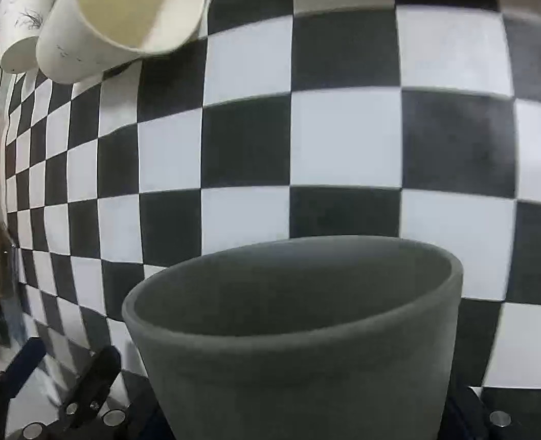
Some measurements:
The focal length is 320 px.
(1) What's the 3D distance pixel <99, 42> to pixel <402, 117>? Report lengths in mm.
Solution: 122
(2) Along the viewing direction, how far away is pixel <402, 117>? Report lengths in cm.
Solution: 9.9
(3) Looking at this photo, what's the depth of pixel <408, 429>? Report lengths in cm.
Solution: 5.1
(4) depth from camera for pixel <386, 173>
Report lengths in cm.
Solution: 10.2
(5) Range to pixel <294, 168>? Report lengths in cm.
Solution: 11.6
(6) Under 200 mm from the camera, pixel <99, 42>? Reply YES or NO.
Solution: YES
